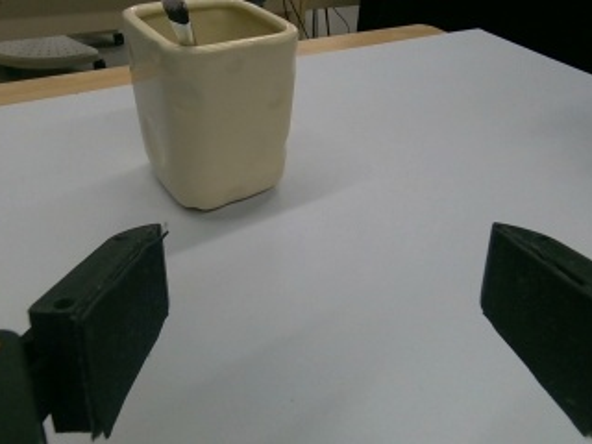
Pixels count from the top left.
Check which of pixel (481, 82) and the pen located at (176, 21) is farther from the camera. pixel (481, 82)
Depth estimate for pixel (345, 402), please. 18.2 cm
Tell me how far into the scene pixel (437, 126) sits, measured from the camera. 38.6 cm
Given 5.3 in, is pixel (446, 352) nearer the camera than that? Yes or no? no
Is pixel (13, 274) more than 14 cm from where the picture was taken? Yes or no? yes
